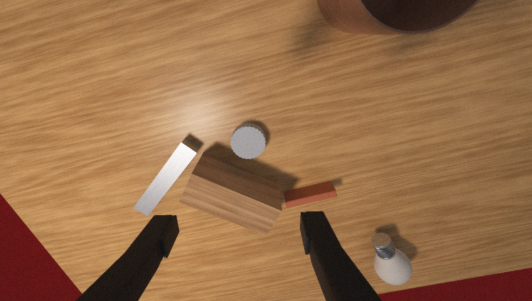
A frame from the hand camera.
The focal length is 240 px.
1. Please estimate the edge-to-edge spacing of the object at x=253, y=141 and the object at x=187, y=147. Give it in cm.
4.0cm.
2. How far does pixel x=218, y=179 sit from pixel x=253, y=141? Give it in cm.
6.0cm.
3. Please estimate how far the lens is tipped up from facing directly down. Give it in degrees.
24°.
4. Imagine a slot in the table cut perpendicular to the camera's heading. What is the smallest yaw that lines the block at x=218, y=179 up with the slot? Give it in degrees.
27°.
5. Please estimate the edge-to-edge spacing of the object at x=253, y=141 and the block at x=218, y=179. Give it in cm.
2.0cm.
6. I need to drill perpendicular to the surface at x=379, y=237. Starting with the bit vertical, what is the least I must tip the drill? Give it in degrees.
90°.
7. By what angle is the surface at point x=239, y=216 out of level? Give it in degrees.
0°.
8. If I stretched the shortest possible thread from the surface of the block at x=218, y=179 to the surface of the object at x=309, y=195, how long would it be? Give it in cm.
1.1cm.
